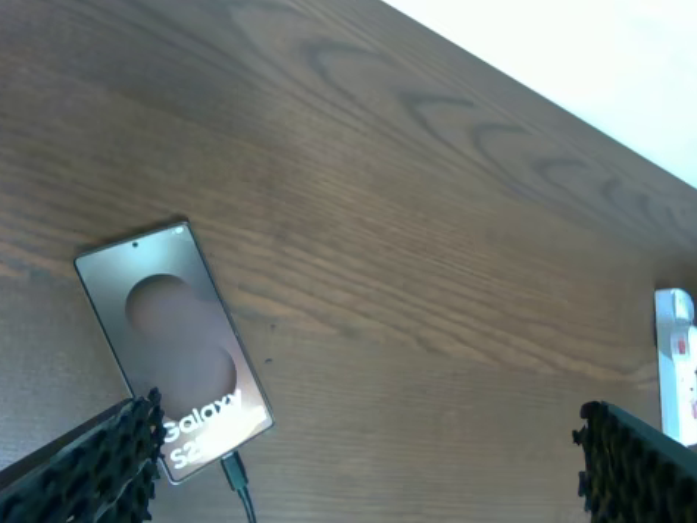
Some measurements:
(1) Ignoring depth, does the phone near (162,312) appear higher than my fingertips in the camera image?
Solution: Yes
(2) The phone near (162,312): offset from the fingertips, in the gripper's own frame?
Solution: Left by 5.9 inches / down by 4.0 inches / forward by 8.0 inches
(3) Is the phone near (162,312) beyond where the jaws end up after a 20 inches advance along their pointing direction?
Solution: No
